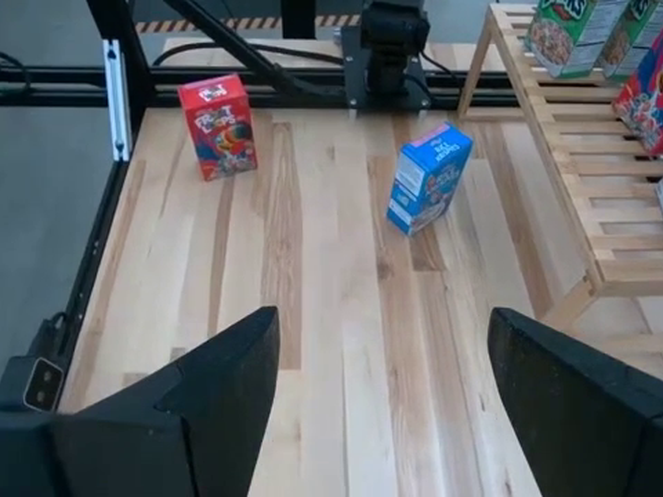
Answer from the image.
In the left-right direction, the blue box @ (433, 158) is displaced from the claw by 8.4 centimeters right.
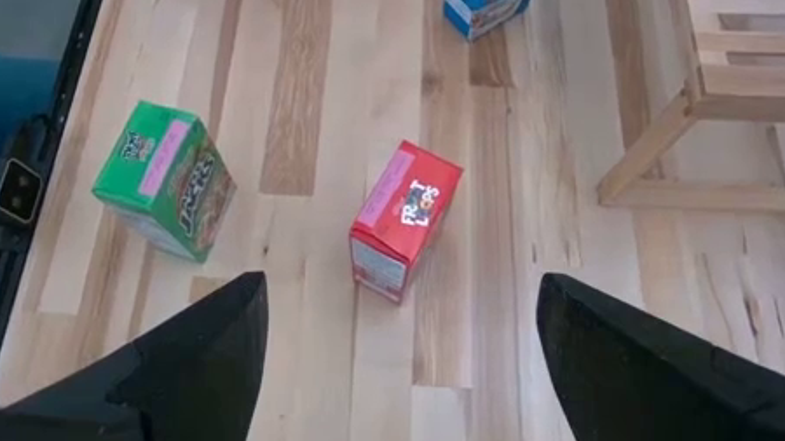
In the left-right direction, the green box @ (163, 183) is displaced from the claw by 13.2 centimeters left.
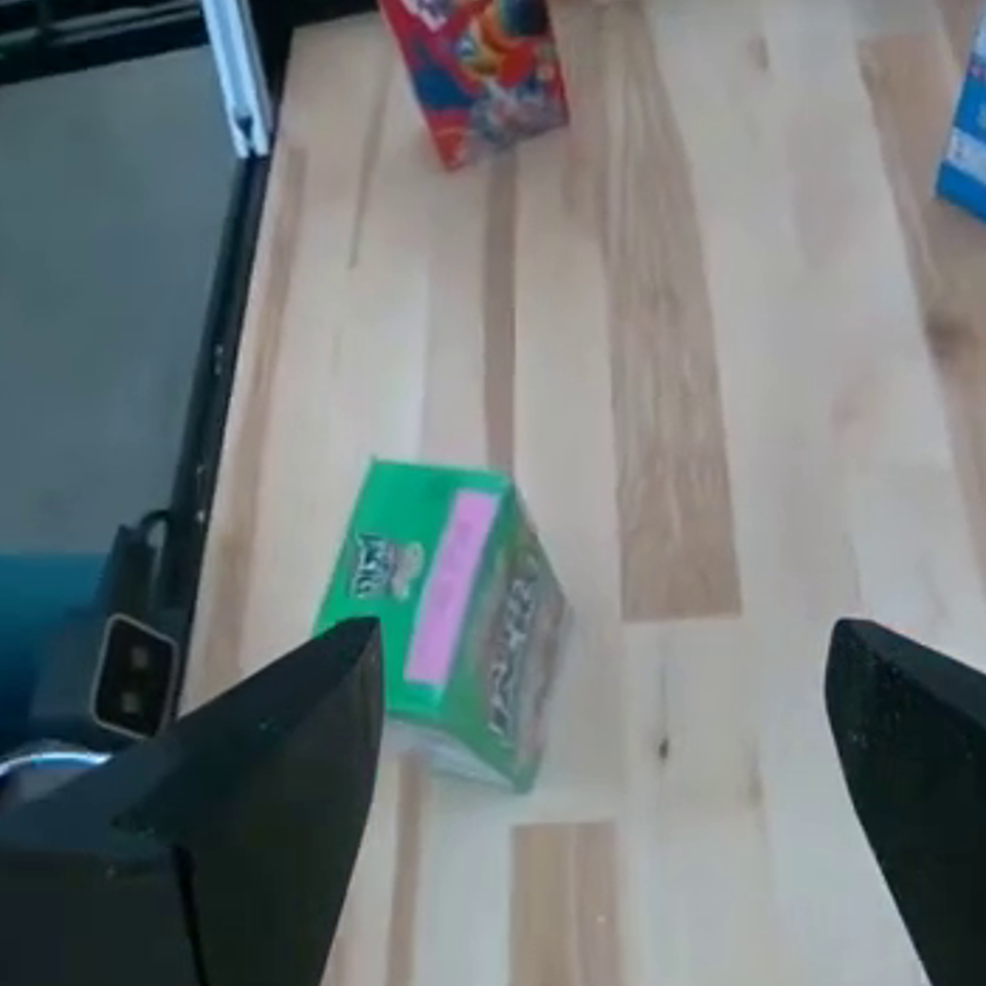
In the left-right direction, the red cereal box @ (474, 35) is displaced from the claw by 3.4 centimeters left.
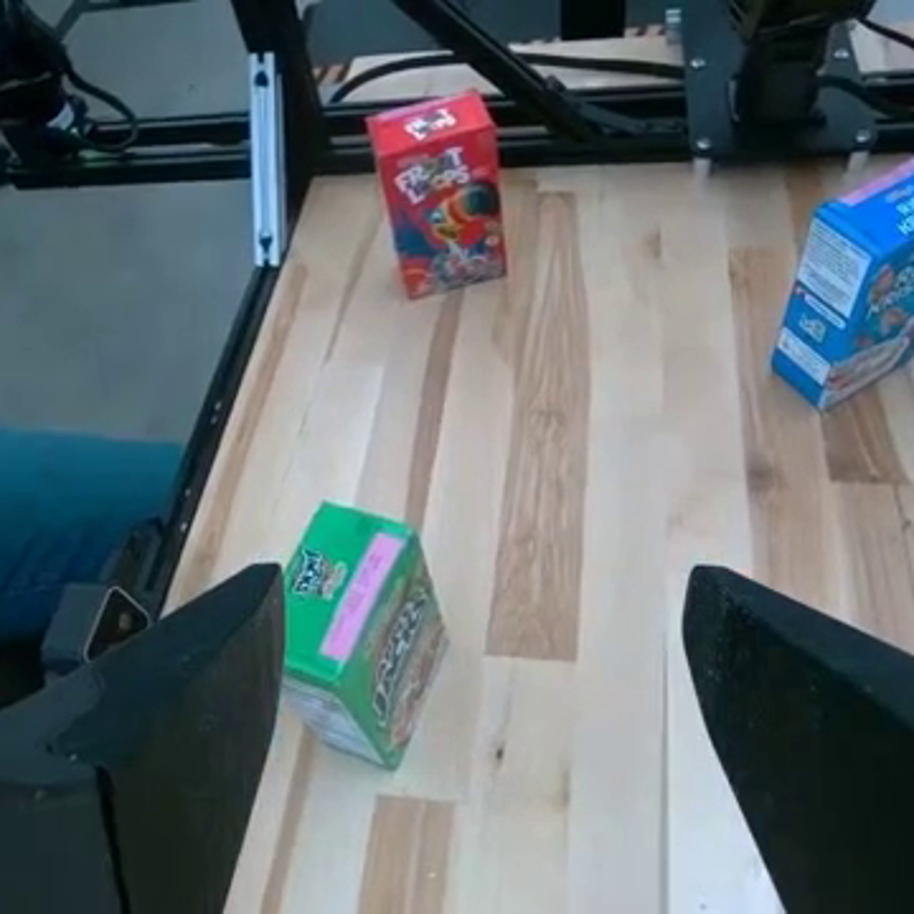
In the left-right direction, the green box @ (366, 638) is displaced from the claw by 2.8 centimeters left.
